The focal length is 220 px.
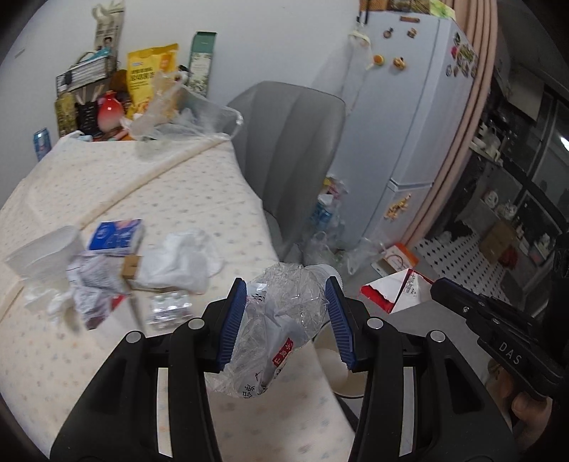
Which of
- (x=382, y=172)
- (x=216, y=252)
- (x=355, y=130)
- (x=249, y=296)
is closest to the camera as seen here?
(x=249, y=296)

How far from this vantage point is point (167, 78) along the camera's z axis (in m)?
0.297

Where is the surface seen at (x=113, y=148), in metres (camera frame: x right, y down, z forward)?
(-0.404, -0.188, 0.375)

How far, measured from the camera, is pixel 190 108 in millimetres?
484

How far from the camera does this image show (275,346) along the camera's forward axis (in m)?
0.107

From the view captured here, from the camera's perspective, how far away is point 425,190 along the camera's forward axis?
3.491 ft

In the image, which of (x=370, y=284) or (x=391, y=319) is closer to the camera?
(x=370, y=284)

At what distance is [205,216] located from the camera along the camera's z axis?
0.971ft

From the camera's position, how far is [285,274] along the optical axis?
14.3cm

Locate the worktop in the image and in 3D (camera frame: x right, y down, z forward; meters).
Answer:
[199,199], at (-0.132, -0.044, 0.323)

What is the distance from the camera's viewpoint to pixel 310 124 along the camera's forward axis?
1.999 ft

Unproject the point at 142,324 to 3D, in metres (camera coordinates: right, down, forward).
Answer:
(-0.139, 0.095, 0.165)

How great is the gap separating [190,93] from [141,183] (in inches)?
9.81

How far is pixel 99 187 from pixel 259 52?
2.863 feet

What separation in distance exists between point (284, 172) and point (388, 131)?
1.806ft

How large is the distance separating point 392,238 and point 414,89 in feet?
2.874

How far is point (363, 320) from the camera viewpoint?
8.1cm

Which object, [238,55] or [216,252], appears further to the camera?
[238,55]
